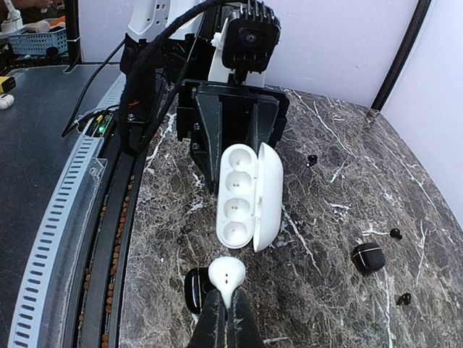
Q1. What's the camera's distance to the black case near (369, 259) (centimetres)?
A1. about 29.0 centimetres

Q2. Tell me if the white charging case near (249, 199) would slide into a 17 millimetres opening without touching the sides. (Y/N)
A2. N

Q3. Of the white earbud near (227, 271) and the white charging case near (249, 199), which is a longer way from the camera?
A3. the white charging case

